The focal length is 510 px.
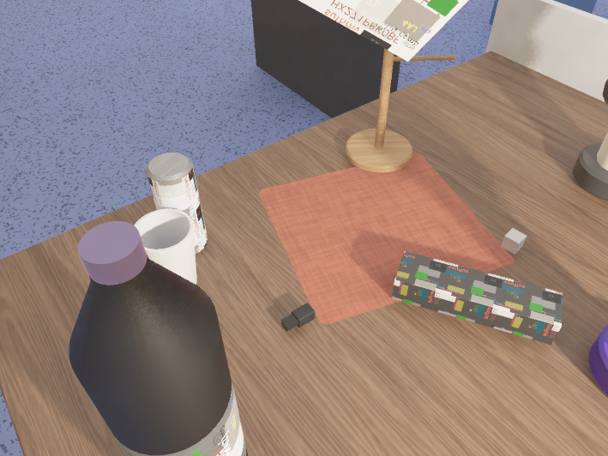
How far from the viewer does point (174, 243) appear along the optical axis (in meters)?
0.628

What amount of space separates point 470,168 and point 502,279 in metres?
0.260

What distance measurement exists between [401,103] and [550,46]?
1.044 ft

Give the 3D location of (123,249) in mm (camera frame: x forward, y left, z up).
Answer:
(256, 89, -10)

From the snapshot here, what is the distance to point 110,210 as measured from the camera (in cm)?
173.6

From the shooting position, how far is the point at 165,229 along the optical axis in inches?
24.17

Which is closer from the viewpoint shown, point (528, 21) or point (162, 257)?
point (162, 257)

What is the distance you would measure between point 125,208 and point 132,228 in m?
0.503

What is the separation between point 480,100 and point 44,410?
2.737 ft

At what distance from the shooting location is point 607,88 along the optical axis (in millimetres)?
691

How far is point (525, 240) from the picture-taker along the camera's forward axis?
0.685 meters

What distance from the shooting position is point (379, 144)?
0.805m

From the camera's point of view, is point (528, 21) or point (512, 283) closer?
point (512, 283)

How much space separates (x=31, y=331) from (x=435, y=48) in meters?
2.435

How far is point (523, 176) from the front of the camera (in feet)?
2.564

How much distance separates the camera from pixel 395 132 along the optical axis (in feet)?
2.768

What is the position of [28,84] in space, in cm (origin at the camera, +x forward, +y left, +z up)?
(234.7, 125.1, 65.3)

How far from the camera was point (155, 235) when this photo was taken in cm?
61.2

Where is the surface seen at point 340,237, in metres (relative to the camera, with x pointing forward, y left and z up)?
(0.692, -0.050, -0.013)

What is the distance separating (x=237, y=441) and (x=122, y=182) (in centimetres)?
159.2
